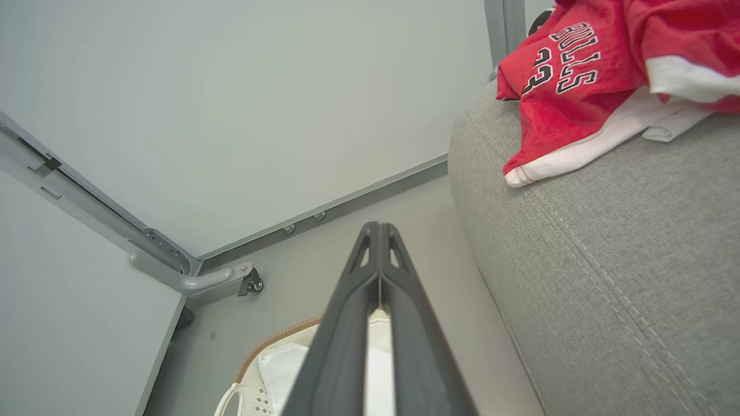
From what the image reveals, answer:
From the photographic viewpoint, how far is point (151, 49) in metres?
0.49

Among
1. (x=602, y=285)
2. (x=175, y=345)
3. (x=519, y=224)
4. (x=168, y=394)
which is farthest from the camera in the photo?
(x=175, y=345)

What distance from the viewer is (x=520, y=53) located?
252 millimetres

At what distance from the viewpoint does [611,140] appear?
19.6 cm

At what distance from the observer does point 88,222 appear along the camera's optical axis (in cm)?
58.8

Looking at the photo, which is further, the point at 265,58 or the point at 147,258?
the point at 147,258

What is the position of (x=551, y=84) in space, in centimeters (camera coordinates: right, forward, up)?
(13.6, 20.7, 9.2)

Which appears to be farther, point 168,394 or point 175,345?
point 175,345

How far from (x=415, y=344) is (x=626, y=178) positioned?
0.21 metres

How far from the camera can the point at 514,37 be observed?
1.815ft

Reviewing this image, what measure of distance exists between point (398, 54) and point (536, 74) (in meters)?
0.40

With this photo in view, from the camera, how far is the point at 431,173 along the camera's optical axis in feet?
2.60

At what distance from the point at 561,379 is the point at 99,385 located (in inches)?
29.18

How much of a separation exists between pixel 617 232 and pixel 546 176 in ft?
0.21

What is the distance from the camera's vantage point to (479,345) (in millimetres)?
455

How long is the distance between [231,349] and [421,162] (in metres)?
0.65

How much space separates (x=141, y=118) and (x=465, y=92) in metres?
0.69

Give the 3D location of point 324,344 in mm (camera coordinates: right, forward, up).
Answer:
(-10, 60, -29)

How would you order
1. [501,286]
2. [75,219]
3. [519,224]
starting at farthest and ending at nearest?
[75,219] > [501,286] > [519,224]

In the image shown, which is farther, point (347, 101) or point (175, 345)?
point (175, 345)

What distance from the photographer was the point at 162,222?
0.75m

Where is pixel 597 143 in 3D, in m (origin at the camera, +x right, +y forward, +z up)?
(0.167, 0.203, 0.047)

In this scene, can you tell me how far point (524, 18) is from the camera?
53.2 centimetres
